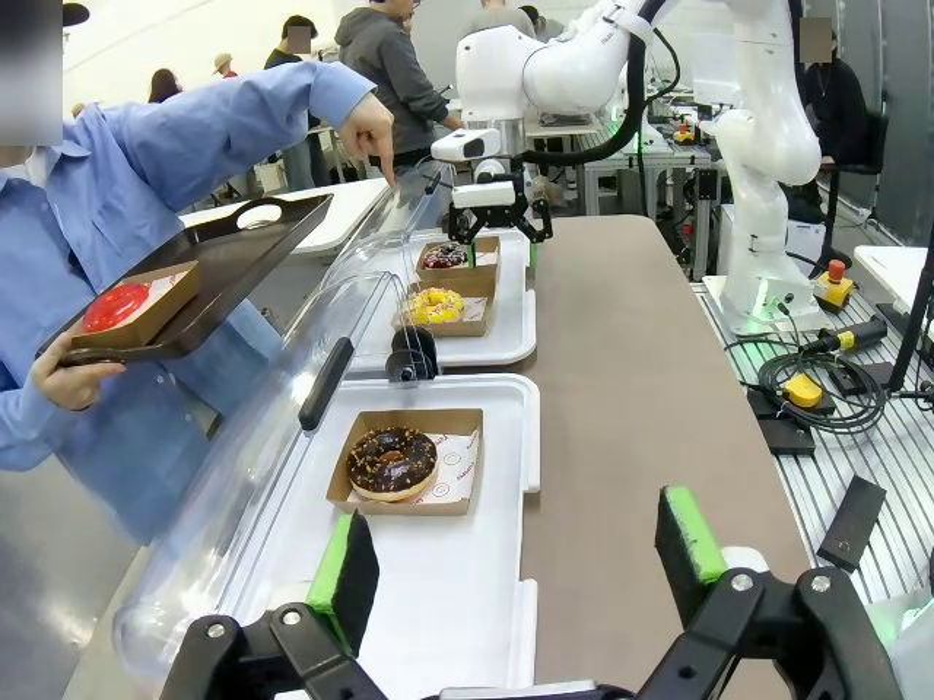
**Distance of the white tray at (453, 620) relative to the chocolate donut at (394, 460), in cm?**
18 cm

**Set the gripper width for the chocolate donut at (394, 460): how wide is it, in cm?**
9 cm

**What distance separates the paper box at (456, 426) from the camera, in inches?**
23 in

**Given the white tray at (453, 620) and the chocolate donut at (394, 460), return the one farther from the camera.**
the chocolate donut

